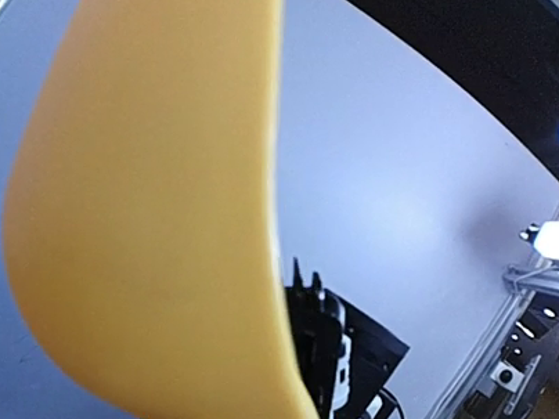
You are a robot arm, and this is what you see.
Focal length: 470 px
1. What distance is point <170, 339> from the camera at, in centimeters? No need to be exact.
6
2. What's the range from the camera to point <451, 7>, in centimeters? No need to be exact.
241
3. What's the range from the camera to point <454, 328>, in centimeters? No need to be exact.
73
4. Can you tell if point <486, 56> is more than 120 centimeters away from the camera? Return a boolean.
true
